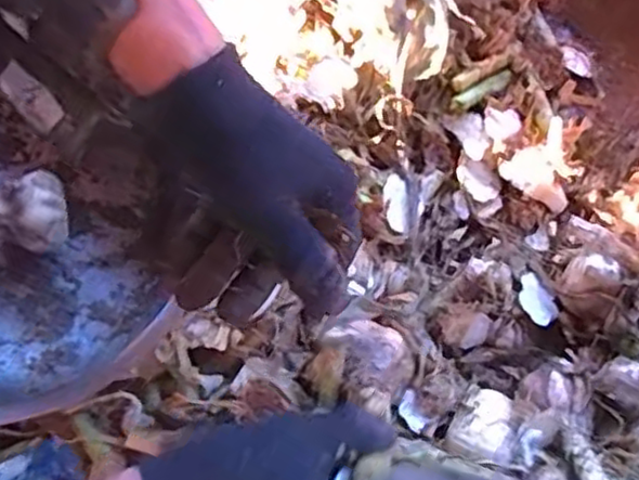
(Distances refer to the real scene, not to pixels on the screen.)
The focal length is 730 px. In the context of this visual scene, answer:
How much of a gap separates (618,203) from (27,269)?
0.41 meters

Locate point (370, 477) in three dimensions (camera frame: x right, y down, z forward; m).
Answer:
(0.023, 0.104, 0.310)

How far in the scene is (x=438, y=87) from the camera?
0.54m

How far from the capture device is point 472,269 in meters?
0.48

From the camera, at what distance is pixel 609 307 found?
46.4 centimetres

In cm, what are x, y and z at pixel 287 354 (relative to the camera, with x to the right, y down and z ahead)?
(-2.0, 7.6, 47.7)

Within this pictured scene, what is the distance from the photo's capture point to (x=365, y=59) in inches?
21.43

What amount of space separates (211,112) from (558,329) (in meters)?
0.30

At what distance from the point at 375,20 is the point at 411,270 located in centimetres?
18.1

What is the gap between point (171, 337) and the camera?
1.540ft

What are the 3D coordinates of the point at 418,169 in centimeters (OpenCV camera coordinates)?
(7.5, -5.1, 54.2)

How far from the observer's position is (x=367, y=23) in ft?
1.76

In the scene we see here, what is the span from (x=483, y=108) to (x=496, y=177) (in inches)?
2.00

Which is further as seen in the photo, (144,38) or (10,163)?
(10,163)

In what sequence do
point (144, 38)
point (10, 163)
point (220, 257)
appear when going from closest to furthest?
1. point (144, 38)
2. point (220, 257)
3. point (10, 163)

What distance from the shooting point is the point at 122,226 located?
1.678 feet

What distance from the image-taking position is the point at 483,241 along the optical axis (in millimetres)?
524

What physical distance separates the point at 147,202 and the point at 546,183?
0.28 m

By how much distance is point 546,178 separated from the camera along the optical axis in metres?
0.53

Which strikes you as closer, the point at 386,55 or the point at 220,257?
the point at 220,257

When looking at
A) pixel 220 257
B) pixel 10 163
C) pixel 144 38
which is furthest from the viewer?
pixel 10 163

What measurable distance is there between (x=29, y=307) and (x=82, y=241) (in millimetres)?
54
